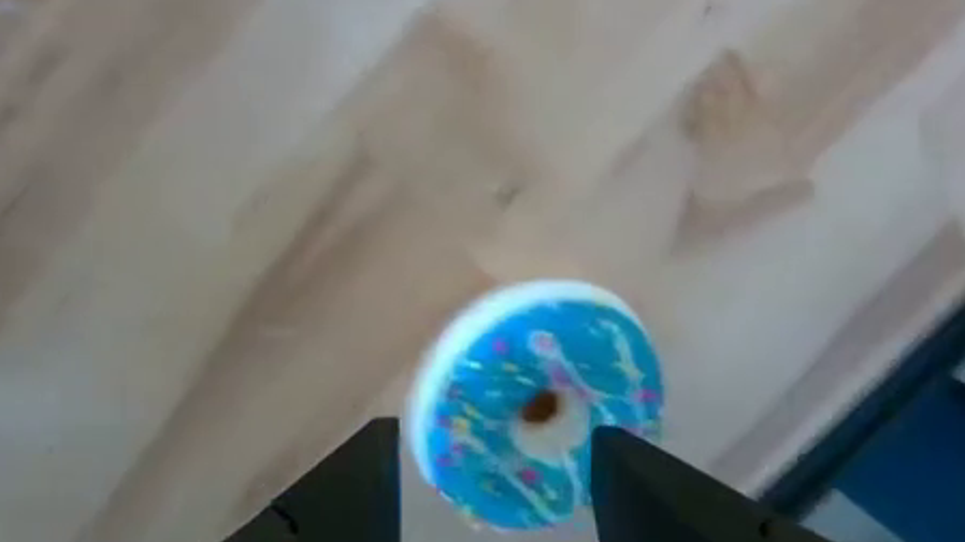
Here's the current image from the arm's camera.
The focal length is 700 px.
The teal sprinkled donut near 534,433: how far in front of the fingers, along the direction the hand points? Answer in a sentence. Looking down the gripper's axis, the fingertips are behind the teal sprinkled donut near 534,433 by 1.8 centimetres.
